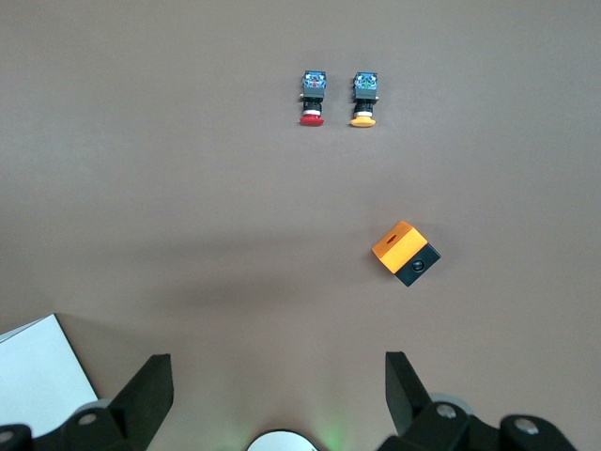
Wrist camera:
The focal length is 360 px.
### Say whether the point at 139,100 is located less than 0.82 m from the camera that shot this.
yep

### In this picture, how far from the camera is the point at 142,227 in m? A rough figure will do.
about 0.63 m

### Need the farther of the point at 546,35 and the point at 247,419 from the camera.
the point at 247,419

